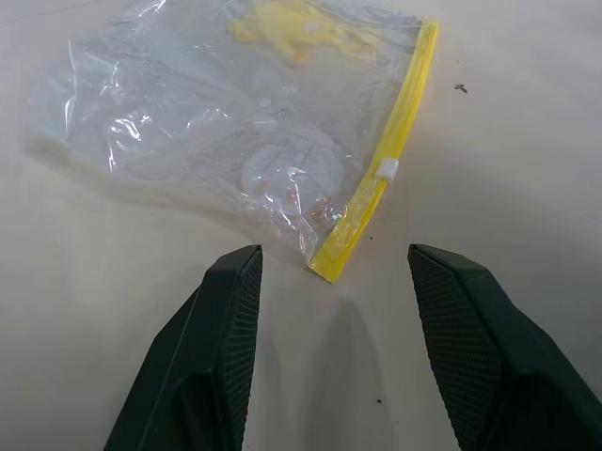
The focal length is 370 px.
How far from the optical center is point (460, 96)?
170 mm

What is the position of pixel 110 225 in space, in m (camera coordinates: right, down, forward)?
(-0.064, -0.001, 0.125)

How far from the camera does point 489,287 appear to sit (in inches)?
2.76

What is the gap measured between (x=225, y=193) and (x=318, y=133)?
4.4 centimetres

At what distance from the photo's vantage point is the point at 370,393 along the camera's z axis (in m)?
0.099

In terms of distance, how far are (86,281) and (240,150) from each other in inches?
2.62

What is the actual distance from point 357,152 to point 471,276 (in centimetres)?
7.9

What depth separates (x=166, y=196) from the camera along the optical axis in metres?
0.128

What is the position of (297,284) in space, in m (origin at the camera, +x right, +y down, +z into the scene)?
(0.000, 0.017, 0.116)

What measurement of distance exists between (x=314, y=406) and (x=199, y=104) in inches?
4.44

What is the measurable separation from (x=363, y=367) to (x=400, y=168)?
75 millimetres

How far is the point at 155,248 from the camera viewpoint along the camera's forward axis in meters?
0.121

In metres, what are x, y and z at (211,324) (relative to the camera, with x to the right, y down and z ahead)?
(-0.016, 0.017, 0.066)

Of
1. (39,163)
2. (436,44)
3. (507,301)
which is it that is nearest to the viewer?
(507,301)

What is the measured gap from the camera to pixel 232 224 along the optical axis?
0.124 m

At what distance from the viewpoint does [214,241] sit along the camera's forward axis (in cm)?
12.2

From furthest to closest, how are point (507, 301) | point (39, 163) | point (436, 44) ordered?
point (436, 44) → point (39, 163) → point (507, 301)

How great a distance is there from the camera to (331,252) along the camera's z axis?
118 millimetres

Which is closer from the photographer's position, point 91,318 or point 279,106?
point 91,318

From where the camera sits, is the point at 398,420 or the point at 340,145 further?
the point at 340,145

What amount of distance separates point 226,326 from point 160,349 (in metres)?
0.012

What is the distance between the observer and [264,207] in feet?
0.410

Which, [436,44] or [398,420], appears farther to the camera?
[436,44]
